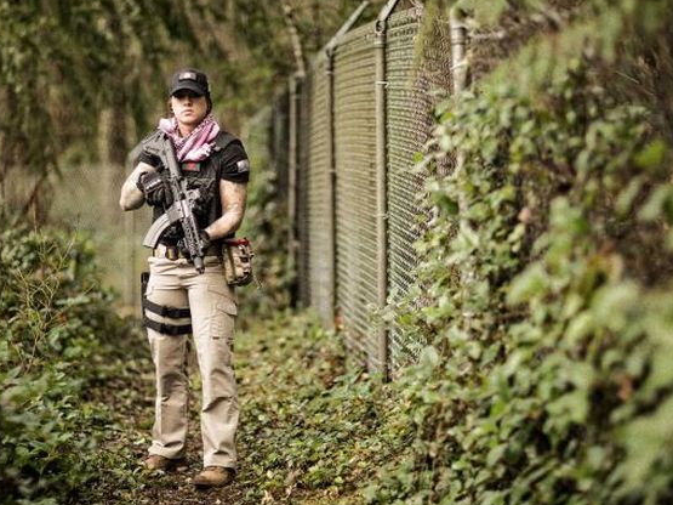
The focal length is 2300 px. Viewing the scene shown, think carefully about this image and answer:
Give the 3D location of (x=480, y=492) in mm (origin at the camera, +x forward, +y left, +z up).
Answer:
(8812, -552, -916)

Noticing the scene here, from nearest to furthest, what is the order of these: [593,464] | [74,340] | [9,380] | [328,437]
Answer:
[593,464], [9,380], [328,437], [74,340]

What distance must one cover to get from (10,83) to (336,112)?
14.4ft

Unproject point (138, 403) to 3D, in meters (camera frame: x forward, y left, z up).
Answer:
(16.99, 1.46, -1.11)

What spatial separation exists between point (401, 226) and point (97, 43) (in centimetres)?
975

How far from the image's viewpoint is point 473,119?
8701 millimetres

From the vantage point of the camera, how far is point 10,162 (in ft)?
69.3

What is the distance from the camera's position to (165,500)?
39.8 feet

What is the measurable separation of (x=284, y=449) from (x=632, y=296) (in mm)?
6878

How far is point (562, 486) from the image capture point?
8163 millimetres

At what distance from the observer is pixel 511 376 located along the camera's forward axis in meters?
8.49

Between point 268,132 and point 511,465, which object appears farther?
point 268,132

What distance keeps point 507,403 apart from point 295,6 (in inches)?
645

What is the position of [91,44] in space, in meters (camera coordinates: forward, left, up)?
(22.09, 2.35, 2.00)

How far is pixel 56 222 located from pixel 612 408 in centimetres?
1640

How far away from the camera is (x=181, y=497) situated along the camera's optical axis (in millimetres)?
12273

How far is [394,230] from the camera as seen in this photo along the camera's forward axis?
13492mm

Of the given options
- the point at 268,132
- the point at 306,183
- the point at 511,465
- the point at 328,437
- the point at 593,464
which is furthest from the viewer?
the point at 268,132

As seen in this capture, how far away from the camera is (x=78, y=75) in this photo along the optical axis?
2261 cm

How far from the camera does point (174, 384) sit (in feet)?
42.9

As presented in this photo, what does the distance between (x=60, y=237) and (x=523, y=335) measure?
423 inches

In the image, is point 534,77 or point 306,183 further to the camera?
point 306,183
